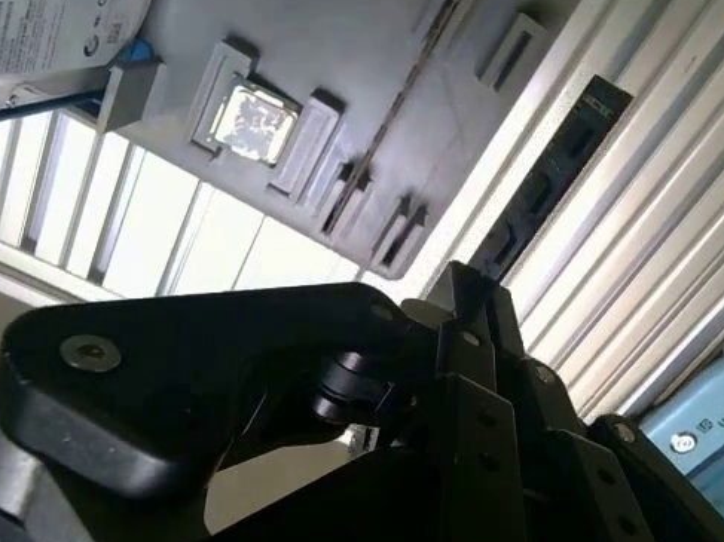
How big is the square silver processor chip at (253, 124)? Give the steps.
Physical size ≈ 3.5 cm
Opposite edges: (239, 155), (269, 92)
Size in the image = √((269 - 239)² + (155 - 92)²) = 70 px
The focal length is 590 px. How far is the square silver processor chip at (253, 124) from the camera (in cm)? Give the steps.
Depth = focal length · physical size / size in the image = 590 · 3.5 / 70 = 29.5 cm
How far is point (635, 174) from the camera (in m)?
0.323
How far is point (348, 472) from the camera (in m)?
0.081
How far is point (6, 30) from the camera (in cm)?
19.3
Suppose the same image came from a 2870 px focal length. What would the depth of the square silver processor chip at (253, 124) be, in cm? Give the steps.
Depth = focal length · physical size / size in the image = 2870 · 3.5 / 70 = 143.5 cm
